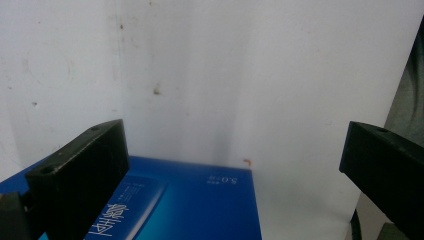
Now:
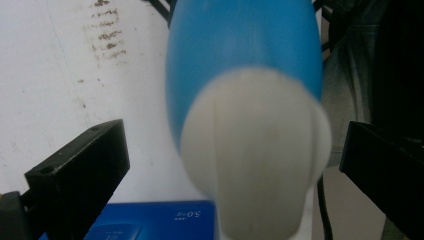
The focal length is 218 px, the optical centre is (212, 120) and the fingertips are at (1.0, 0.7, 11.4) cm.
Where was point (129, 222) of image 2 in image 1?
[152, 177]
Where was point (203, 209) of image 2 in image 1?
[240, 177]
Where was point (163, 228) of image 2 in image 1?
[195, 189]
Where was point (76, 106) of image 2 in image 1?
[111, 25]
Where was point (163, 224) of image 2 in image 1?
[194, 185]
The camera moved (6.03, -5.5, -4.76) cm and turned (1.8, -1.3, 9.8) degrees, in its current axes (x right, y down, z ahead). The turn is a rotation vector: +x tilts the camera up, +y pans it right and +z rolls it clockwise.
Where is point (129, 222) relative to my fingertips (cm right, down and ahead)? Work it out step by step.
Match in image 1: (152, 177)
Lens distortion: small
Corrected for the turn = (152, 177) rotated by (-1.8, 1.3, -9.8) degrees = (168, 193)
Disparity in x = 168 - 129 = 39 px
Pixels from centre = 168 - 212 = -44 px
Depth = (focal length * move right - pixels from centre * move ahead) / disparity = (218 * 6.03 - (-44) * (-4.76)) / 39 = (1314.54 - 209.44) / 39 = 1105.1 / 39 = 28.3 cm
Right of the camera ~ -10.8 cm
Down from the camera ~ 13.4 cm
Offset = (right, down, depth) - fingertips = (-10.8, 13.4, 28.3) - (1.0, 0.7, 11.4) = (-11.8, 12.7, 16.9) cm
If I closed now, would that point be between the fingertips? no
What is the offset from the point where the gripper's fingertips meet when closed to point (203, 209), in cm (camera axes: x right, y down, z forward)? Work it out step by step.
Match in image 1: (240, 177)
Lens distortion: small
Corrected for the turn = (240, 177) rotated by (-1.8, 1.3, -9.8) degrees = (255, 178)
Disparity in x = 255 - 203 = 52 px
Pixels from centre = 255 - 212 = 43 px
Depth = (focal length * move right - pixels from centre * move ahead) / disparity = (218 * 6.03 - 43 * (-4.76)) / 52 = (1314.54 - (-204.68)) / 52 = 1519.22 / 52 = 29.2 cm
Right of the camera = (x - centre x) * depth / focal length = (203 - 212) * 29.2 / 218 = -1.2 cm
Down from the camera = (y - centre y) * depth / focal length = (209 - 120) * 29.2 / 218 = 11.9 cm
Offset = (right, down, depth) - fingertips = (-1.2, 11.9, 29.2) - (1.0, 0.7, 11.4) = (-2.2, 11.2, 17.8) cm
If I closed now, would that point be between the fingertips? no
